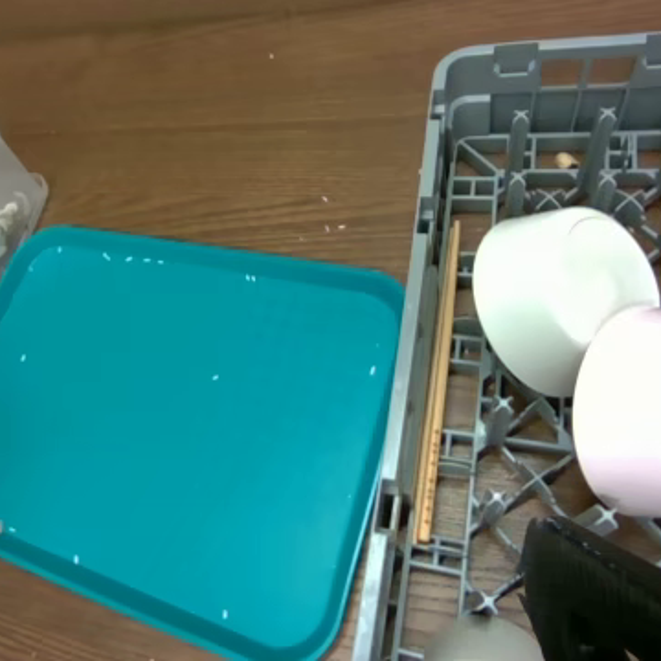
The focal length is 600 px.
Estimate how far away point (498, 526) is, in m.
0.387
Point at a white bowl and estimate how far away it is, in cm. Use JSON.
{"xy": [564, 274], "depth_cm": 32.5}
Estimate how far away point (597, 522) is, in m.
0.305
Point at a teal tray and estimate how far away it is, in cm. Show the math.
Location: (151, 437)
Endpoints: (110, 605), (198, 247)
Size in pixels = sqrt((198 - 110)**2 + (605 - 247)**2) = 369 px
Physical size ~ 30.6 cm
Depth = focal length * physical size / size in pixels = 600 * 30.6 / 369 = 49.8 cm
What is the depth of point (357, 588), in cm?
40.1
